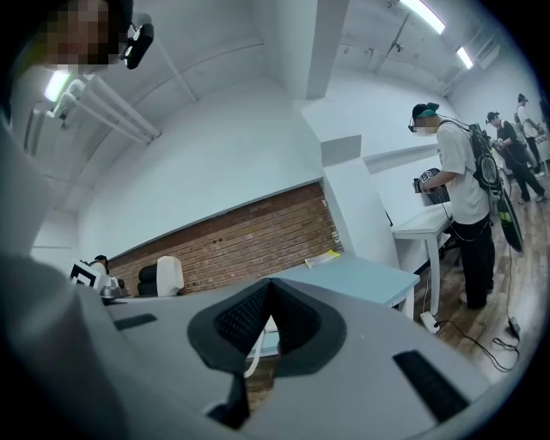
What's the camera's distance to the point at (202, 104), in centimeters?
I'd say 127.1 centimeters.
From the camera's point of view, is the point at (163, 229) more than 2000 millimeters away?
No.
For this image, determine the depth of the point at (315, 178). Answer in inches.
The point at (315, 178) sits about 41.8 inches away.
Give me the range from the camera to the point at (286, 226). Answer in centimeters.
The camera is 116.1 centimeters from the point at (286, 226).
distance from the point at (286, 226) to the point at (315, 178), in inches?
19.5 inches
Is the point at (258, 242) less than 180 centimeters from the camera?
Yes.
